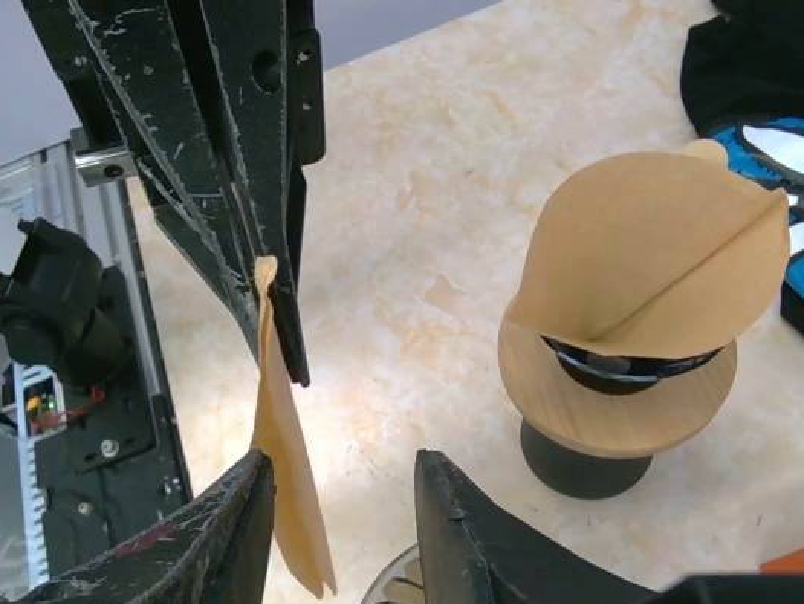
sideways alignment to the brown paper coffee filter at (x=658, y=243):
right by 14.1 centimetres
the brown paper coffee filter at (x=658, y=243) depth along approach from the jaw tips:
16.2 centimetres
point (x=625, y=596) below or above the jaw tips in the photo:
below
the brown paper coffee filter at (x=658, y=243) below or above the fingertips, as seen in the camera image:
above
